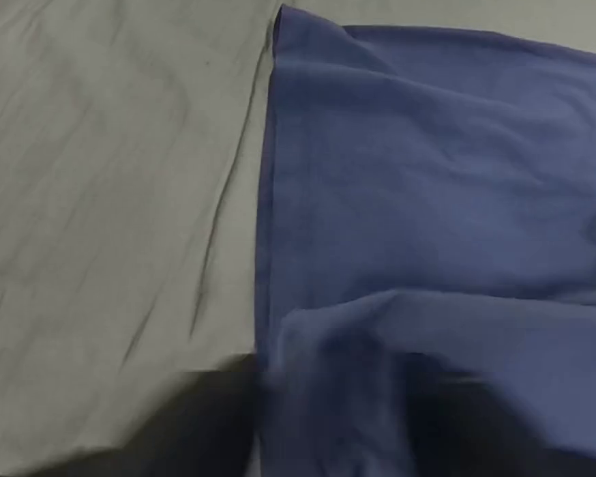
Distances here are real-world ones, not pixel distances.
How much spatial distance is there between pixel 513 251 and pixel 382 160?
0.089m

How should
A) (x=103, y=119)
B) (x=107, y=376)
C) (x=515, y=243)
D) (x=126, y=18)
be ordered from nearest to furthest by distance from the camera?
(x=107, y=376) < (x=515, y=243) < (x=103, y=119) < (x=126, y=18)

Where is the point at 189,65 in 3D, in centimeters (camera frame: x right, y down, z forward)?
(-7.7, -11.8, 24.4)

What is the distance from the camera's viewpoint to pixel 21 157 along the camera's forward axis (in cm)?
21.4

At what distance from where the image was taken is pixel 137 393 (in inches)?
6.39

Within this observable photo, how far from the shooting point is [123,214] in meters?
0.198

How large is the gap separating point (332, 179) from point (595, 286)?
0.166 metres

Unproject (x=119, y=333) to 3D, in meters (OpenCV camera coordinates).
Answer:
(-0.086, 0.047, 0.173)

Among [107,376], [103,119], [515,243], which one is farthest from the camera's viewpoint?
[103,119]

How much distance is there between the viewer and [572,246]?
0.191 meters

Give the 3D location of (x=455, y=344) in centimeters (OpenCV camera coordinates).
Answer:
(6.9, 4.9, 16.1)

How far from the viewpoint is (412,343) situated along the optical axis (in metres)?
0.162

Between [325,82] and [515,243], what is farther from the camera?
[325,82]

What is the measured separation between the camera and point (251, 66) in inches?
9.58

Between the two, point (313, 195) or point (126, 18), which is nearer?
point (313, 195)

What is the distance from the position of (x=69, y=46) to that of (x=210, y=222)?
0.215 metres

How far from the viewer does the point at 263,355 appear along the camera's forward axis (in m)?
0.170

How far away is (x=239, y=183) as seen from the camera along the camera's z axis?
0.206m

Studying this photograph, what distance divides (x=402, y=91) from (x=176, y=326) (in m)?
0.194

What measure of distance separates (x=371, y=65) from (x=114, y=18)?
22.2cm

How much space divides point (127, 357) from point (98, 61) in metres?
0.215

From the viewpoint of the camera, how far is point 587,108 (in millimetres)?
240

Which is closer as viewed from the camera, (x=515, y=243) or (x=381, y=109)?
(x=515, y=243)
